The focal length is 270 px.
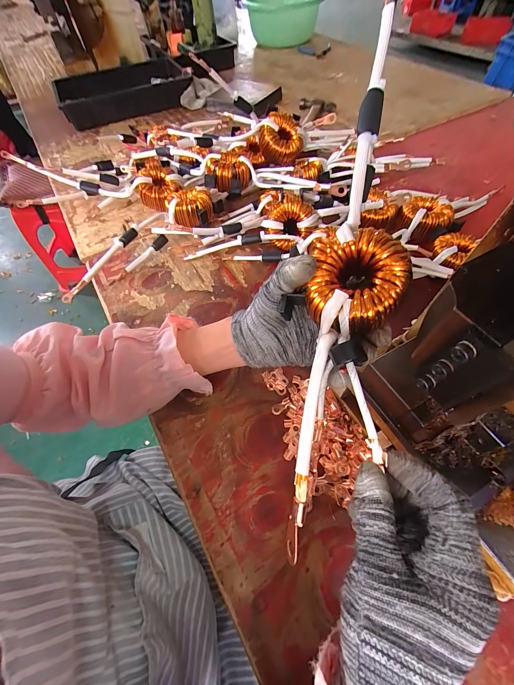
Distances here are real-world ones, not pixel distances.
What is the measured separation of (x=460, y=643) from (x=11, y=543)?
0.787 ft

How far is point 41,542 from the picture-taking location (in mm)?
181

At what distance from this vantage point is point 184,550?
0.334m

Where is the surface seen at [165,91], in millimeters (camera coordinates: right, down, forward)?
(-244, -671, 735)

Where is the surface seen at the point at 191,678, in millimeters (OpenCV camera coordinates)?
(-70, 357, 292)

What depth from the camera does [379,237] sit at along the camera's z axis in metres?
0.196

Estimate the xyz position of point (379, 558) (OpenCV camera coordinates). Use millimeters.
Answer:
(64, 114, 144)

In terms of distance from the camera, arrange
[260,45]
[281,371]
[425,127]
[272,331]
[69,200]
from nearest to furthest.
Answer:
[272,331] → [281,371] → [69,200] → [425,127] → [260,45]

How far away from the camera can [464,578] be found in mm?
132

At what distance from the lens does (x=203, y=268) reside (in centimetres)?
44.7

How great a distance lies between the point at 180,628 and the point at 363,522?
0.301 m

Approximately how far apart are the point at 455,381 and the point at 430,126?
76.5cm

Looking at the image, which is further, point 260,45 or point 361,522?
point 260,45

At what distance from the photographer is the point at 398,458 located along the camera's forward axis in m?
0.172

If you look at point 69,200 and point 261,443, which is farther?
point 69,200

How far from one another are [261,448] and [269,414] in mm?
39

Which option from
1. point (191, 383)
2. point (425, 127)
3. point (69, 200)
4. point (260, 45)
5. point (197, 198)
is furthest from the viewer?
point (260, 45)

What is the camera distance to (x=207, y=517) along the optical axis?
0.872 ft

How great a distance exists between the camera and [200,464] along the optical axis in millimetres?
292

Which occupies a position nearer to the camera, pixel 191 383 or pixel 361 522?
pixel 361 522

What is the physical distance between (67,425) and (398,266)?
0.345 m

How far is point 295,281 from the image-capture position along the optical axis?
0.654 ft

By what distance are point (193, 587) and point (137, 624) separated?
67 millimetres
